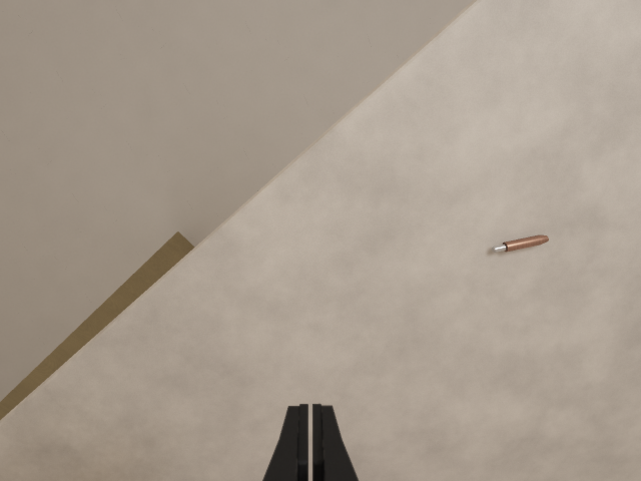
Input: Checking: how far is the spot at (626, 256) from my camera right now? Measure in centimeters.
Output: 33.3 centimetres.
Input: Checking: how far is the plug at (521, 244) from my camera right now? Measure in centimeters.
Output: 31.2 centimetres.
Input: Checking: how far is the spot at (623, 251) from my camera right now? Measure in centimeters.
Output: 33.1 centimetres.
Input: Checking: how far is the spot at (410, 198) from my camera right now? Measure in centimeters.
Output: 30.1 centimetres.
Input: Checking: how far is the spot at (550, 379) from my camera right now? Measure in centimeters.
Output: 37.1 centimetres.
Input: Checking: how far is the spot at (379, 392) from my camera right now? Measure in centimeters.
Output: 36.1 centimetres.
